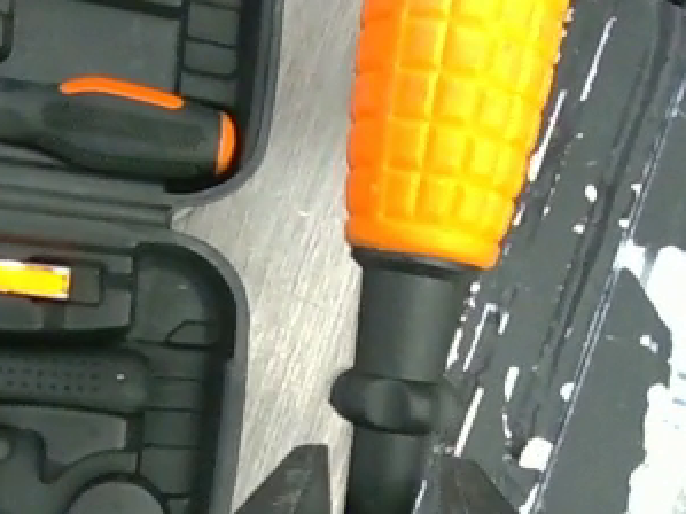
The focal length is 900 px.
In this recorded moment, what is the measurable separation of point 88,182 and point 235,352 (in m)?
0.074

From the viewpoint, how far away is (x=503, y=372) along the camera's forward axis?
37.7cm

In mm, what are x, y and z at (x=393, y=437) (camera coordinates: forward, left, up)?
(117, -7, -24)

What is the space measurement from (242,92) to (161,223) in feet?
0.187

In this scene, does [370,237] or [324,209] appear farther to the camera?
[324,209]

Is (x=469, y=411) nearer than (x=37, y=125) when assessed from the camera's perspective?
No

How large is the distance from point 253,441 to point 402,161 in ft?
0.830

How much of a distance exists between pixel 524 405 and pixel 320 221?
4.61 inches

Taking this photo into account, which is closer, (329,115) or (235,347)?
(235,347)

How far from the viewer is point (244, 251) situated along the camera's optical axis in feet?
1.150

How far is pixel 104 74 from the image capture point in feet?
1.047

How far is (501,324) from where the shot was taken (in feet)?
1.240

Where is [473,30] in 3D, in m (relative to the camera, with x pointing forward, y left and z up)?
(0.111, -0.016, 0.027)

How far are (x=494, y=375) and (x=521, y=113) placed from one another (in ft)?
0.895

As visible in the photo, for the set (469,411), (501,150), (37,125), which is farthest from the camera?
(469,411)

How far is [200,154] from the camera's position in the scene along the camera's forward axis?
0.315 meters

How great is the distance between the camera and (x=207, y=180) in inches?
12.73

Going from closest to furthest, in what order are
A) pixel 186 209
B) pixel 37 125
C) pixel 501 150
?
pixel 501 150 < pixel 37 125 < pixel 186 209

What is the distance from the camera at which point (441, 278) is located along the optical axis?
0.380 feet

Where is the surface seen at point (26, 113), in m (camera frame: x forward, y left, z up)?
(0.302, 0.102, 0.045)

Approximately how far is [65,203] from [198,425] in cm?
9.3

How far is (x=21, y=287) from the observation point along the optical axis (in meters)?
0.301

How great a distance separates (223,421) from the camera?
311 mm
